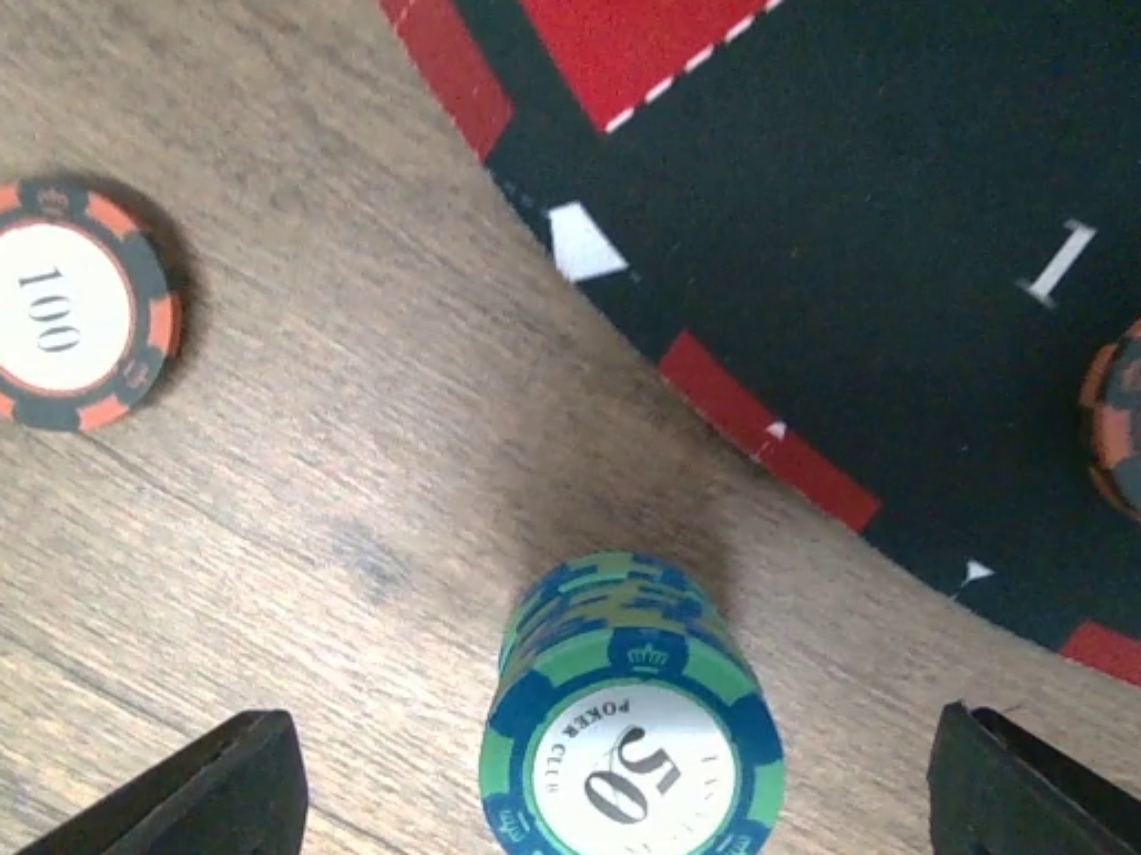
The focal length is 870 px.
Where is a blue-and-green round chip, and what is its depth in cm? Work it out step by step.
Location: (634, 758)
Edges: (493, 705), (783, 766)
Apparent span = √((783 - 493)² + (766 - 705)²) = 296 px
Real span ≈ 3.8 cm
Depth = focal length × real span / apparent span = 870 × 3.8 / 296 = 11.2 cm
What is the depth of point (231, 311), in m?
0.143
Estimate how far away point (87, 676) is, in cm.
15.5
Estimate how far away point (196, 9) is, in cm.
13.5
